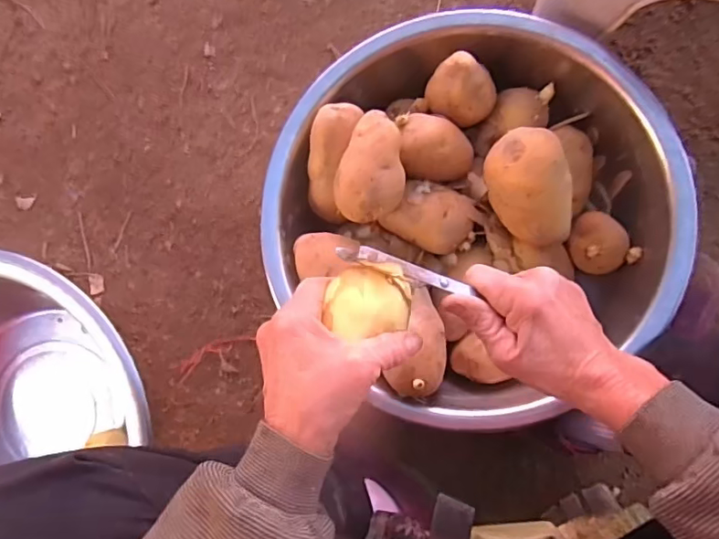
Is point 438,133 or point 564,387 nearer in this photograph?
point 564,387

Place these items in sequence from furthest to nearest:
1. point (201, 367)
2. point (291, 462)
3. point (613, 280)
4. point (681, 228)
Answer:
point (201, 367) > point (613, 280) > point (681, 228) > point (291, 462)

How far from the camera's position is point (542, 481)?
604mm

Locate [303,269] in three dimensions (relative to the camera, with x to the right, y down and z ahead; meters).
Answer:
(-0.056, 0.000, 0.526)

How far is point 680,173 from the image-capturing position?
1.564 ft

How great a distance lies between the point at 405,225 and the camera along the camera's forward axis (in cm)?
53.5

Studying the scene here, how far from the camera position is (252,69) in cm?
66.8

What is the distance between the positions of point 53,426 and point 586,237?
2.351 ft

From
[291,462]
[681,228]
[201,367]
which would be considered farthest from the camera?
[201,367]

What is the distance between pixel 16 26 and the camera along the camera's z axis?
0.726 m

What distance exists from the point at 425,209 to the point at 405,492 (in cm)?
29.7

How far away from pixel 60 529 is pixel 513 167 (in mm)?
442

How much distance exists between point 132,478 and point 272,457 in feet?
0.391

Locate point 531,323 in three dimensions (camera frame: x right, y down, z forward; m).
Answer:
(0.111, 0.035, 0.342)

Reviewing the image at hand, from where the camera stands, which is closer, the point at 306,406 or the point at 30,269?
the point at 306,406

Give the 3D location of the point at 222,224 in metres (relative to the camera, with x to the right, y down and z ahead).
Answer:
(-0.174, -0.057, 0.663)

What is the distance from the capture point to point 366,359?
317 mm

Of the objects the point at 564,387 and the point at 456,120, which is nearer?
the point at 564,387

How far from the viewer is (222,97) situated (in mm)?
671

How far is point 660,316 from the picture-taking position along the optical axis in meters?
0.473

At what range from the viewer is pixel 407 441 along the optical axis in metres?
0.608

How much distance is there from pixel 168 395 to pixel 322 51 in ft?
1.576

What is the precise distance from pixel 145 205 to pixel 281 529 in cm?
51.6
